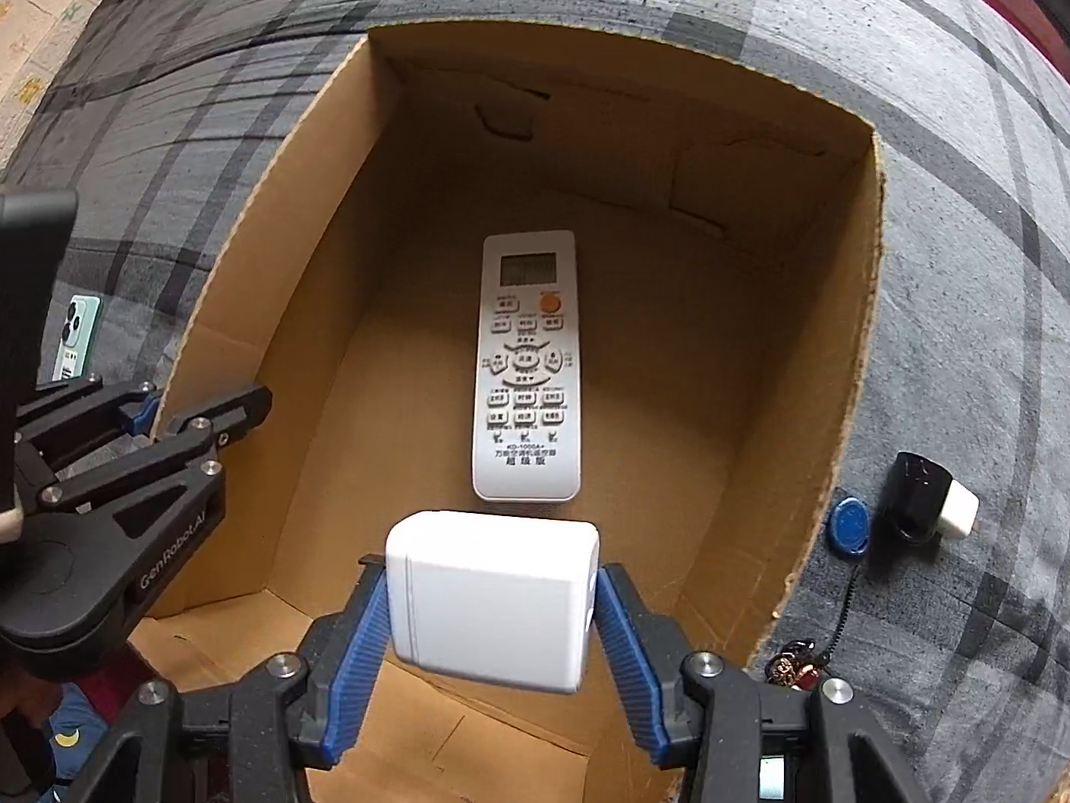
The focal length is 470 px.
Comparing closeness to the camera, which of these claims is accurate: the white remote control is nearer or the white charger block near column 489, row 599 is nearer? the white charger block is nearer
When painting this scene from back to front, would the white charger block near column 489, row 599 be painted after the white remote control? yes
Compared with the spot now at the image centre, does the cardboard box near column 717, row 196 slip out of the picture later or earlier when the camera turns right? later
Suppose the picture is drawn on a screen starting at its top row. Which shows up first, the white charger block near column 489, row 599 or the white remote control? the white remote control
